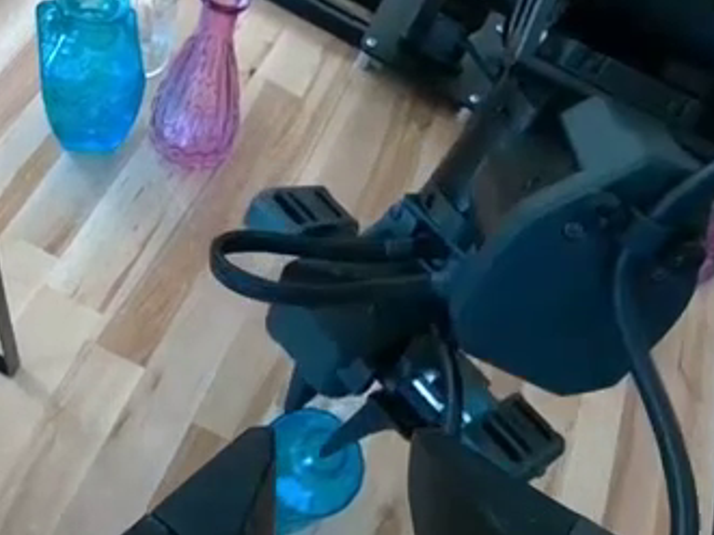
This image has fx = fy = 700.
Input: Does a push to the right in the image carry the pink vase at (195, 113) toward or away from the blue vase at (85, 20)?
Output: Away from.
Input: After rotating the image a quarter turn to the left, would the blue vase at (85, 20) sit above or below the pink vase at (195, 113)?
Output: Below.
